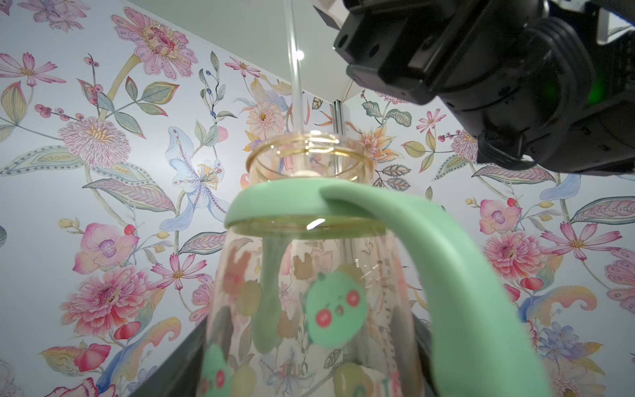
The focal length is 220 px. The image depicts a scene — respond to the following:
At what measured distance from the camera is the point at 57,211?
0.391 metres

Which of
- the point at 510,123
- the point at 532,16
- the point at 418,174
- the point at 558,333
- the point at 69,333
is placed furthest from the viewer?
the point at 418,174

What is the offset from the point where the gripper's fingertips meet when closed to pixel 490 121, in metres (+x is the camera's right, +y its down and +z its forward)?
(0.106, -0.091, 0.039)

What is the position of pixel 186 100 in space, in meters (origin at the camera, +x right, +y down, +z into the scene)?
(-0.331, -0.227, 0.574)

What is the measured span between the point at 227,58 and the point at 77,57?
34.2 cm

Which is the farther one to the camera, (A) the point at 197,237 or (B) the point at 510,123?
(A) the point at 197,237

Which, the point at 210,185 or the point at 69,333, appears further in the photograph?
the point at 210,185

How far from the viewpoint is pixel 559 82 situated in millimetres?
103

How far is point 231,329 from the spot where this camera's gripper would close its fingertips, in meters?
0.045

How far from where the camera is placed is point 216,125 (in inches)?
24.36

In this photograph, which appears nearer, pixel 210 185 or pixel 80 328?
pixel 80 328

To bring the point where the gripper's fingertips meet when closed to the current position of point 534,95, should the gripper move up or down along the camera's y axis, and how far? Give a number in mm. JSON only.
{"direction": "up", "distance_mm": 96}

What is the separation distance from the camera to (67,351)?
37.3cm

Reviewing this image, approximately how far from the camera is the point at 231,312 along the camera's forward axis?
6.2 cm

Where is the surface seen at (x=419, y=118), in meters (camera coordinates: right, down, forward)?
(0.347, -0.231, 0.732)

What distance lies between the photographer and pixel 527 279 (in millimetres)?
523

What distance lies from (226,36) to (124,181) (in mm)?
474

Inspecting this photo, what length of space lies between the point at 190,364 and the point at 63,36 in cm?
67.4

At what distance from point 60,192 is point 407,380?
1.933 feet

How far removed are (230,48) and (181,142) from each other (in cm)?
34.0

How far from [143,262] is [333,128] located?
0.770m

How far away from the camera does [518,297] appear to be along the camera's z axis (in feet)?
1.747

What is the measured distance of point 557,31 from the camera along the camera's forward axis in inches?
3.58

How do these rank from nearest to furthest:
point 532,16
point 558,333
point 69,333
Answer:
point 532,16 → point 69,333 → point 558,333

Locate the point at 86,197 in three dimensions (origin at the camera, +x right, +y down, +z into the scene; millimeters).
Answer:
(-432, 7, 419)

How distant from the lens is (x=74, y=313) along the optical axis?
1.264ft

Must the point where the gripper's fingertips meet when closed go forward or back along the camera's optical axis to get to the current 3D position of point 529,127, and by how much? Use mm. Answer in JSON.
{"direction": "forward", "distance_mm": 32}
